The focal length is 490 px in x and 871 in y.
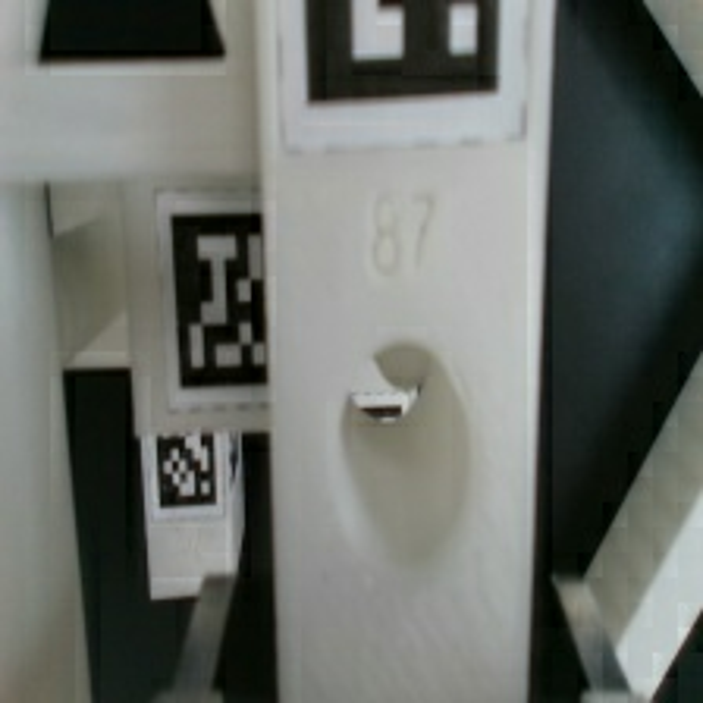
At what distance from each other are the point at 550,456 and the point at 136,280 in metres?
0.172

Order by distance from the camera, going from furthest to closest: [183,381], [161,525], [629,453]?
[629,453]
[161,525]
[183,381]

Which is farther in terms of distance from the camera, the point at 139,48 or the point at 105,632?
the point at 105,632

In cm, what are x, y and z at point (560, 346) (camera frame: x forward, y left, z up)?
(20.6, -8.4, 0.0)

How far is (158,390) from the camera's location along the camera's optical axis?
0.107 m

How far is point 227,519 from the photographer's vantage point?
18.8cm

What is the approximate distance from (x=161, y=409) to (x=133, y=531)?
12.4 centimetres

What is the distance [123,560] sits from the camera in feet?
0.706

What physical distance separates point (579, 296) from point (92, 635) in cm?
22.4

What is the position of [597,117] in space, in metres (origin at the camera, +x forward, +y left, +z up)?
(0.194, -0.094, 0.050)

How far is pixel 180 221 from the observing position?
0.102m

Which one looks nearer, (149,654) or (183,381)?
(183,381)

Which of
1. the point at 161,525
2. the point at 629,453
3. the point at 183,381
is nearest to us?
the point at 183,381

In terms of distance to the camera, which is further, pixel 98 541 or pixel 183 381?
pixel 98 541

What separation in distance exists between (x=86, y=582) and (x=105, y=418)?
4.4 centimetres

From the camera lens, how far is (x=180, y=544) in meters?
0.189

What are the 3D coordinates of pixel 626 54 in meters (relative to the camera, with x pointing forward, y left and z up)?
(0.191, -0.104, 0.063)

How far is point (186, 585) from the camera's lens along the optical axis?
0.190m

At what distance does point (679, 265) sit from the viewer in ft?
0.663

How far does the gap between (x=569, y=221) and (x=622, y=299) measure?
3.0 centimetres

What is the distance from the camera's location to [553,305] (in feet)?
0.668

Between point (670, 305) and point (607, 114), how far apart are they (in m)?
0.053

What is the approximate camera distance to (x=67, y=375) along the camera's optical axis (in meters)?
0.203
